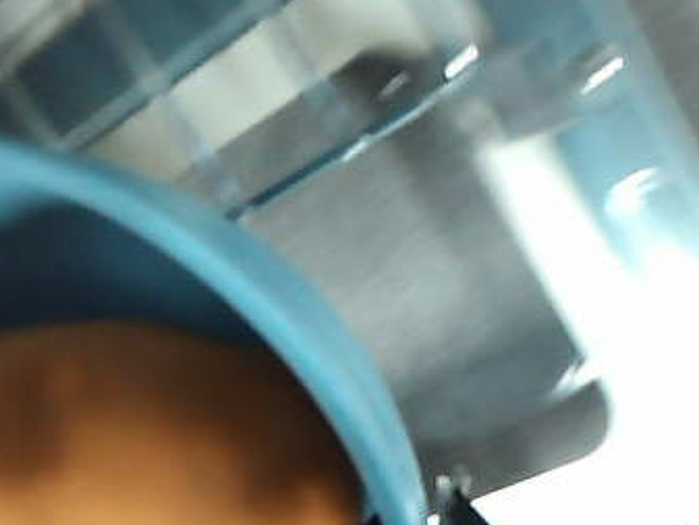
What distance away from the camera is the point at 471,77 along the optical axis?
0.652ft

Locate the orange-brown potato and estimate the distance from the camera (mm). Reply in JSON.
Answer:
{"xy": [46, 513], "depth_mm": 116}

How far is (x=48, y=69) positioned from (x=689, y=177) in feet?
0.462

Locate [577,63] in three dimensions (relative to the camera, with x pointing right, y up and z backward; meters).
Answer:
(0.049, 0.042, -0.200)

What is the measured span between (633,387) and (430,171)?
7.6 centimetres

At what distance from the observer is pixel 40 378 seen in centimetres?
12.6

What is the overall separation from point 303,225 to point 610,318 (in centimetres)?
9.4

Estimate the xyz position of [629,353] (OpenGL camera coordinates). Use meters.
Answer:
(0.052, -0.017, -0.169)

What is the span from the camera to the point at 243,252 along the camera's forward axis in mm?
114

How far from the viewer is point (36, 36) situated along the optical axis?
0.213 meters

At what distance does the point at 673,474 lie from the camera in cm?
17.1

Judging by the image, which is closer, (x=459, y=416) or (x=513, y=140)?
(x=513, y=140)

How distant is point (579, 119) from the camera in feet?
0.662

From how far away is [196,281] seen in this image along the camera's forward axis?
0.138 meters

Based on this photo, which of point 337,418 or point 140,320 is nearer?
point 337,418

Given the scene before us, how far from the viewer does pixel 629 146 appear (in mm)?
200

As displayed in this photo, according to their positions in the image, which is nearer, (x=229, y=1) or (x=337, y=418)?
(x=337, y=418)

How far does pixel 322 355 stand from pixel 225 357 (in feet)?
0.107
